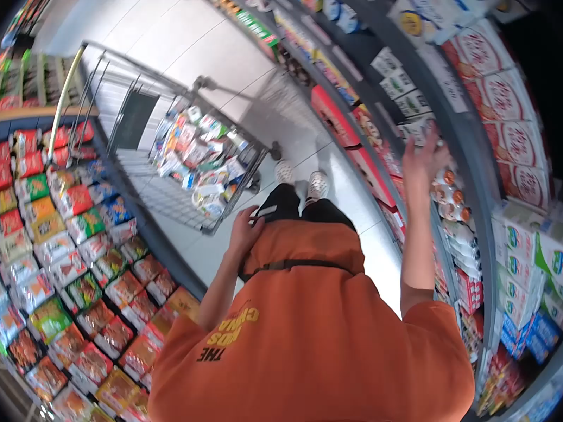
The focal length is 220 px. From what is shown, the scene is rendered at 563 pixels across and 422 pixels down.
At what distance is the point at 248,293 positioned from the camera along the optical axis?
0.33m

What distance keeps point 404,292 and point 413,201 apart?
0.19 meters

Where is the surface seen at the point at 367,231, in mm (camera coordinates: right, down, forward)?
(616, 148, 1467)

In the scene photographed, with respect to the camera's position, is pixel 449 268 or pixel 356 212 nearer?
pixel 449 268

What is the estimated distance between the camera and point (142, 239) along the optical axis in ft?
4.74

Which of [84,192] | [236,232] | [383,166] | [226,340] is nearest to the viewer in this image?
[226,340]

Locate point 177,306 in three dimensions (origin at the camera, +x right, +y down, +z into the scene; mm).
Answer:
(-753, 689, 1335)

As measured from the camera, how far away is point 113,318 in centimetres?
92.6

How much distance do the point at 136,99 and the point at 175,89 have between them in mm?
210

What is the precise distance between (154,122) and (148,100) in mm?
121

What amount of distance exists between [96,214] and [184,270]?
874 mm

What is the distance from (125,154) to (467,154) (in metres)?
2.12

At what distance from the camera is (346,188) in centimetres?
134.6

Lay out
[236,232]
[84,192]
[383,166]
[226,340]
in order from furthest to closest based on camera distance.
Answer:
1. [84,192]
2. [383,166]
3. [236,232]
4. [226,340]

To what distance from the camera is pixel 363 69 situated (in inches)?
17.32

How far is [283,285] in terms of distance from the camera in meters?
0.33

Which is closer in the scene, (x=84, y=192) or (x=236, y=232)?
(x=236, y=232)

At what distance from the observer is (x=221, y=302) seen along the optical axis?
1.416ft

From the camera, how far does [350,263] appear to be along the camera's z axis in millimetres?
430

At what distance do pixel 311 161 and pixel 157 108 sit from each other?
0.92 m

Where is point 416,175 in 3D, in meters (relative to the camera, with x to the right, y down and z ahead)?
(0.250, -0.067, 0.345)

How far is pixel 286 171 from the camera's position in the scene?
4.217 ft

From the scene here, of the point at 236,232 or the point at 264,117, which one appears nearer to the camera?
the point at 236,232
